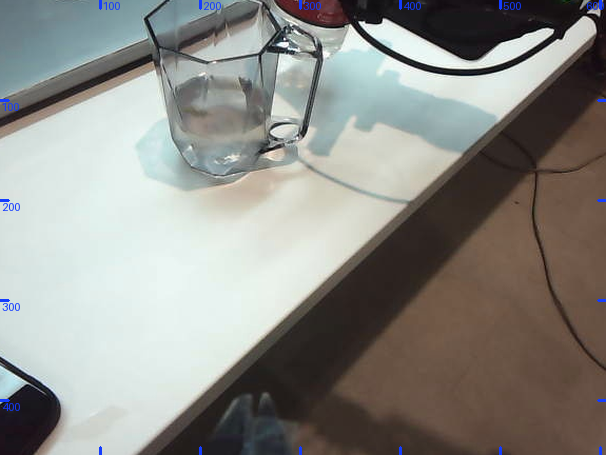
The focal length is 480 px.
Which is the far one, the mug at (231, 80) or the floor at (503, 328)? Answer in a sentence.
The floor is more distant.
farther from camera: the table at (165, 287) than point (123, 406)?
yes
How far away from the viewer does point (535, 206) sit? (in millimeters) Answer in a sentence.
That's 1448 millimetres.
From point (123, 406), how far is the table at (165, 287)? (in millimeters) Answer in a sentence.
The distance is about 72 millimetres.
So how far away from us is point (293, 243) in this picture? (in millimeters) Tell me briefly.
Close to 323 millimetres.
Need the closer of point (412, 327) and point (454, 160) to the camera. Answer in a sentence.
The nearer one is point (454, 160).
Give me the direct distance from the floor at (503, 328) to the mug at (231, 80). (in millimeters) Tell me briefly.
Looks like 1101 millimetres.
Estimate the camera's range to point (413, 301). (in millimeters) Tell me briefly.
About 1204 millimetres from the camera.
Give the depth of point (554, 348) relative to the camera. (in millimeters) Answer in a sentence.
It's 1167 millimetres away.
